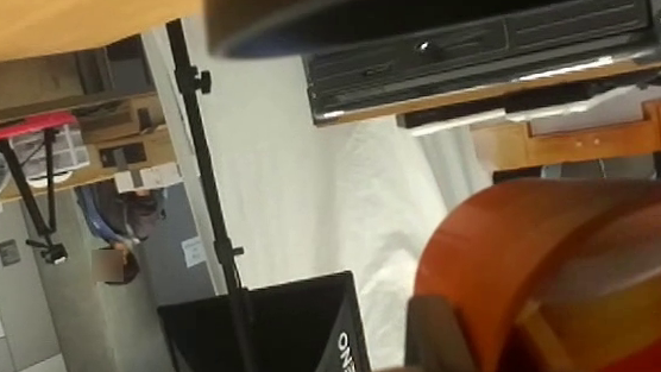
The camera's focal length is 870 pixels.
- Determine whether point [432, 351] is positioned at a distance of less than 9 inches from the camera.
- Yes
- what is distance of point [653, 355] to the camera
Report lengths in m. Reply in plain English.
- The estimated depth of point [653, 355] from the camera is 0.191 meters.
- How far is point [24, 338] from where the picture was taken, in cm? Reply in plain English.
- Point [24, 338] sits 528.6 centimeters from the camera.
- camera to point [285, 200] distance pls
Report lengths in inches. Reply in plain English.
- Looking through the camera, point [285, 200] is about 74.4 inches away.
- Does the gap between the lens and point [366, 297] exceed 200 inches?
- No
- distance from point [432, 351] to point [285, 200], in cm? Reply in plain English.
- The real-world distance between point [432, 351] and point [285, 200] is approximately 175.0 centimeters.
